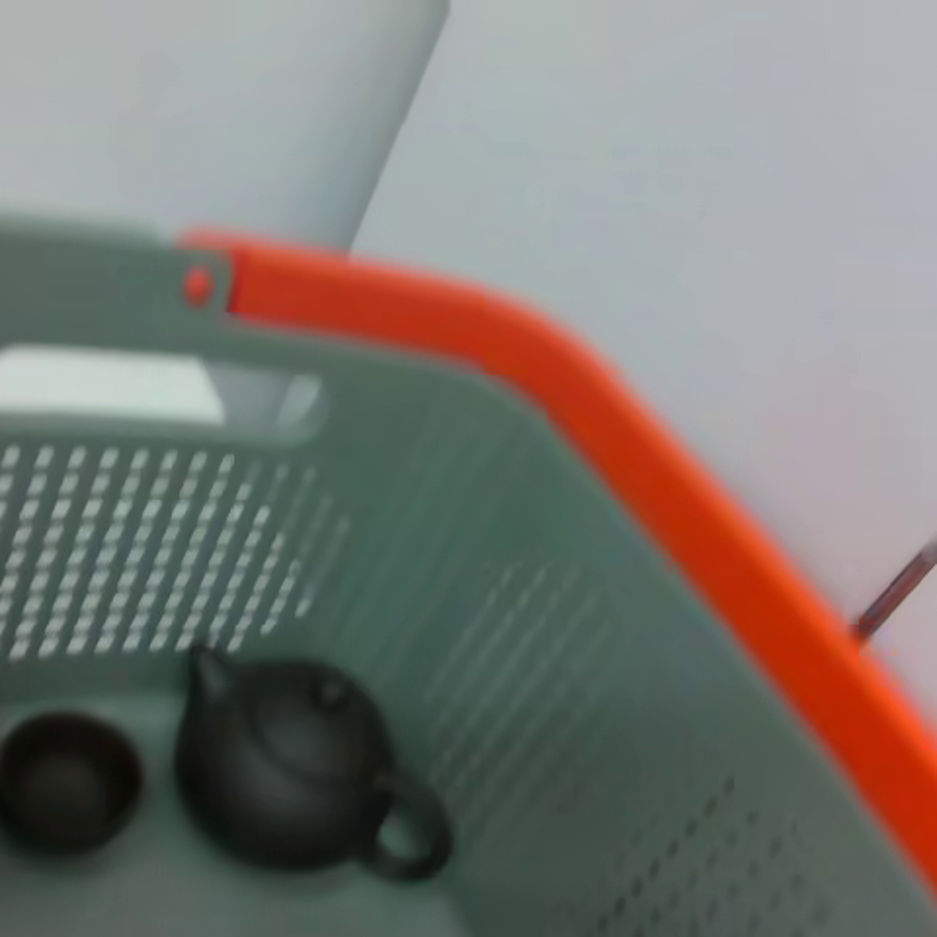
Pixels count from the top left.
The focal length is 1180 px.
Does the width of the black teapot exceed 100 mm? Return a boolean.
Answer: false
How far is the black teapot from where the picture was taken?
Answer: About 398 mm from the camera.
